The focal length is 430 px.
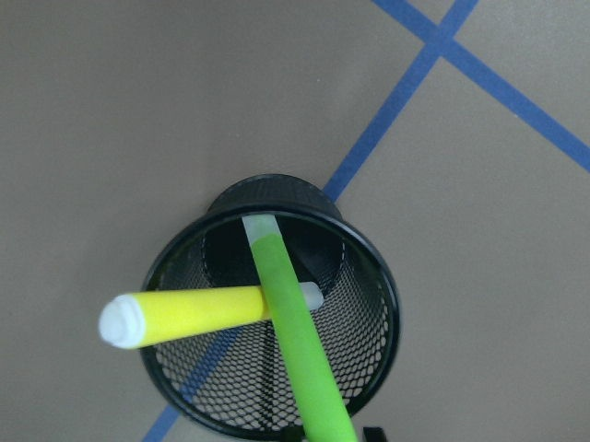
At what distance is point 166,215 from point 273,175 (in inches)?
2.44

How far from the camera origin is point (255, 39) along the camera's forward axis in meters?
0.21

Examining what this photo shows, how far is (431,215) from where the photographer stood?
0.24 metres

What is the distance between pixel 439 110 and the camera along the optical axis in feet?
0.73

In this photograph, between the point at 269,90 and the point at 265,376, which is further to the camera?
the point at 269,90

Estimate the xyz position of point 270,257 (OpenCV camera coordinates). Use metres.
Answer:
(-0.011, 0.017, 0.186)

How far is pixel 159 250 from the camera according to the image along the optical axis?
9.23 inches

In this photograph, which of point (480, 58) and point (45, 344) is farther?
point (45, 344)

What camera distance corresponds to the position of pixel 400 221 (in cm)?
23.7

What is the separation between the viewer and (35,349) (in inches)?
9.66

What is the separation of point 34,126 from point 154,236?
8.1 cm

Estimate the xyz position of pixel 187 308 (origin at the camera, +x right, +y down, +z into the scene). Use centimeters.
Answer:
(-3.4, 2.8, 13.6)

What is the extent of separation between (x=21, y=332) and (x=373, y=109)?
23.3cm

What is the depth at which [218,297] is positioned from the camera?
0.15 meters

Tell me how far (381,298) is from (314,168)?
3.57 inches

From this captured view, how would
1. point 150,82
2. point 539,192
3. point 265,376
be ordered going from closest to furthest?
1. point 265,376
2. point 150,82
3. point 539,192

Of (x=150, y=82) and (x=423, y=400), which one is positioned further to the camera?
(x=423, y=400)

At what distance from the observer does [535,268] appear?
0.25 m

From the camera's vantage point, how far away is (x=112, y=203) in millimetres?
228

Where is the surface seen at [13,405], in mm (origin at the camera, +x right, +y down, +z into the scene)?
(-169, 112, 253)

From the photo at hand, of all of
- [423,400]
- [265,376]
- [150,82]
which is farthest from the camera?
[423,400]

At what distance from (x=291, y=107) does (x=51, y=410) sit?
0.23m
